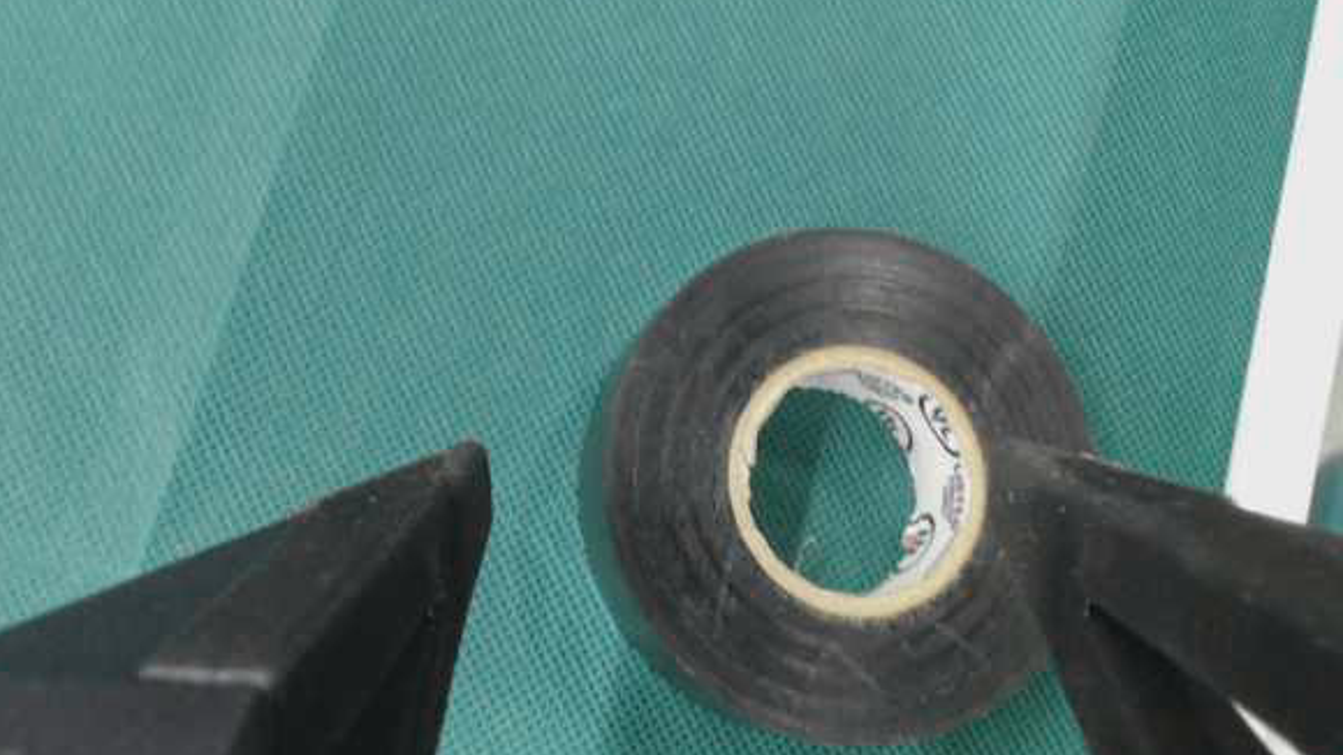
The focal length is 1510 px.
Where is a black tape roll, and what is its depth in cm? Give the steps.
Position in the image: (871, 318)
Endpoints: (780, 727), (880, 234)
Apparent size = sqrt((880 - 780)**2 + (727 - 234)**2) = 503 px
Actual size ~ 6.9 cm
Depth = focal length * actual size / apparent size = 1510 * 6.9 / 503 = 20.7 cm
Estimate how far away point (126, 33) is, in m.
0.213
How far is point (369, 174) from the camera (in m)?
0.217
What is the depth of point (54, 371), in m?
0.205
